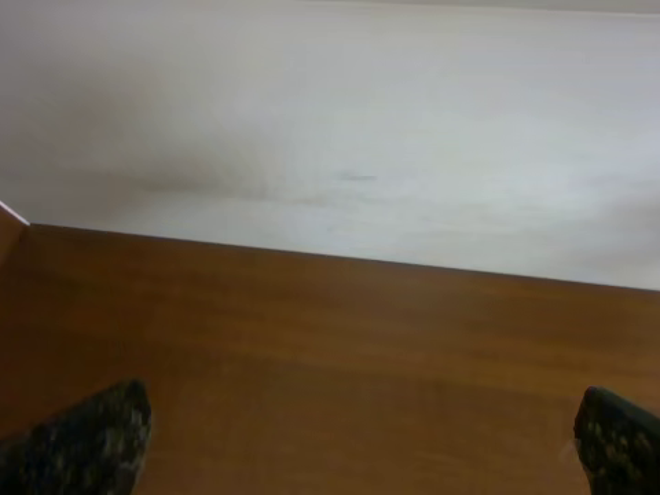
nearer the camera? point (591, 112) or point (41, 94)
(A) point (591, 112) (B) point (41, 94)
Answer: A
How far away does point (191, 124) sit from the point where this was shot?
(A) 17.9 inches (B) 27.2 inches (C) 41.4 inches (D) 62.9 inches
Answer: A
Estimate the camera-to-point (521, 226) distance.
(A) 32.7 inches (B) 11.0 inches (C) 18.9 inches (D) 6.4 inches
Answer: C
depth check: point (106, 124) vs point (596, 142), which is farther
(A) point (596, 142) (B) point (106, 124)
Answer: B
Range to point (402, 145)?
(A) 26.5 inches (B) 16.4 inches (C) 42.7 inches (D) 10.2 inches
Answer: B
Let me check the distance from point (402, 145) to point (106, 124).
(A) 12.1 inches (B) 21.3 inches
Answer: A
